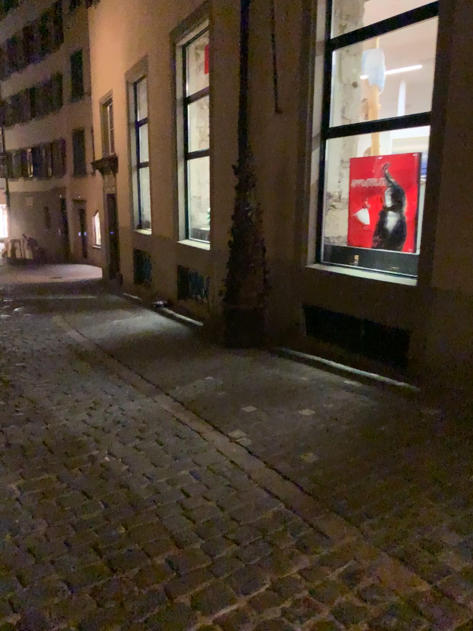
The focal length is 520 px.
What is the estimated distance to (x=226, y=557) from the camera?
2219mm

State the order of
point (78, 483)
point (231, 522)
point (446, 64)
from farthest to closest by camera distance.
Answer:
point (446, 64)
point (78, 483)
point (231, 522)

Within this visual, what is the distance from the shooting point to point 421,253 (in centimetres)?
438

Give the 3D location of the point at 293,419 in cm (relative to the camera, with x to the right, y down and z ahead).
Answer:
(41, 79, 372)

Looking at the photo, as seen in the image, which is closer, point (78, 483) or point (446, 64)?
point (78, 483)

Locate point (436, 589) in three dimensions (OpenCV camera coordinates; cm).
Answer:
(78, 109, 202)

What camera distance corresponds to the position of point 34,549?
7.26 ft

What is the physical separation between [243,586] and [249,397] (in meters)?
2.18

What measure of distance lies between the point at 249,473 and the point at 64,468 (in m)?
1.06

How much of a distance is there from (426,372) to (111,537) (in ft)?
9.80

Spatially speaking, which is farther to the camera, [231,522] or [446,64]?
[446,64]

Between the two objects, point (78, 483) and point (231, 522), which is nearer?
point (231, 522)

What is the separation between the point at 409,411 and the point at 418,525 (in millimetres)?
1405

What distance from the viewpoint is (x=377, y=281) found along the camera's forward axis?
4.77m

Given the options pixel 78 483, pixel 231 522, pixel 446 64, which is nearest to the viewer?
pixel 231 522

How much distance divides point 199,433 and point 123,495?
0.94m

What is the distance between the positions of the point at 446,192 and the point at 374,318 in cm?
132

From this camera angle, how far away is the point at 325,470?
296 centimetres

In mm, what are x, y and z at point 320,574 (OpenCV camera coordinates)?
(346, 1083, 2123)

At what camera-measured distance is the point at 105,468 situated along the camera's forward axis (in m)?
3.00

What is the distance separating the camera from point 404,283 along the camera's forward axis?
4.57 metres

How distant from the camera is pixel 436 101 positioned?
4.06m

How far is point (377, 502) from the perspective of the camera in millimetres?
2605
